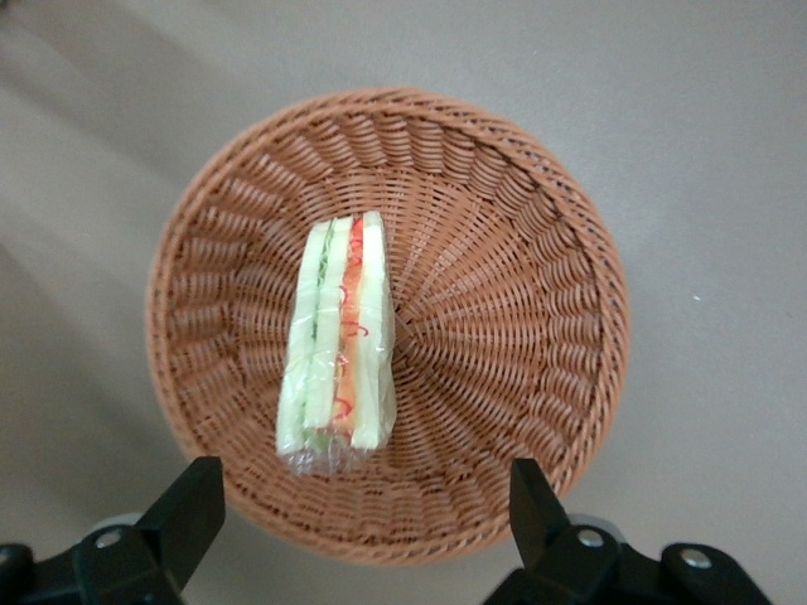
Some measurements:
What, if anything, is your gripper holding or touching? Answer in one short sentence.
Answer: My gripper doesn't seem to be holding anything.
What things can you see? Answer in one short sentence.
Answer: I can see a wrapped sandwich in a round woven basket on a grey surface, along with my black gripper jaws.
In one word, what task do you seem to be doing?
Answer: Picking
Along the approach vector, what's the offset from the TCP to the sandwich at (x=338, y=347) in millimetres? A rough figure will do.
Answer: 93 millimetres
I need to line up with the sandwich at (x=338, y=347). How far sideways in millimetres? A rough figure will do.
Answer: 22 millimetres to the left
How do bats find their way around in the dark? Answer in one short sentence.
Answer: Many bats make high-pitched sounds and listen for the echoes.
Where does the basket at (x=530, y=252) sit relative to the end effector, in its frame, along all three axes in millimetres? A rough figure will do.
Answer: 93 millimetres to the right, 62 millimetres up and 167 millimetres forward
